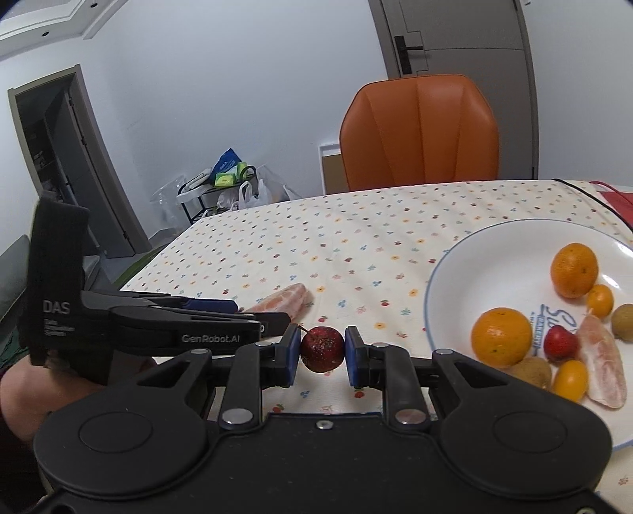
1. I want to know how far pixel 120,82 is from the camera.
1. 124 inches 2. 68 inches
2
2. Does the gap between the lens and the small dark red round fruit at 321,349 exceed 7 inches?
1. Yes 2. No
2
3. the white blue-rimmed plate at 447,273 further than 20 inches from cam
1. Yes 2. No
2
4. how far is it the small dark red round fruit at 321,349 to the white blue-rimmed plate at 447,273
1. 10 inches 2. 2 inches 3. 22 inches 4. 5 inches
4
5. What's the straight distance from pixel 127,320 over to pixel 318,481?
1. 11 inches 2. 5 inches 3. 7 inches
2
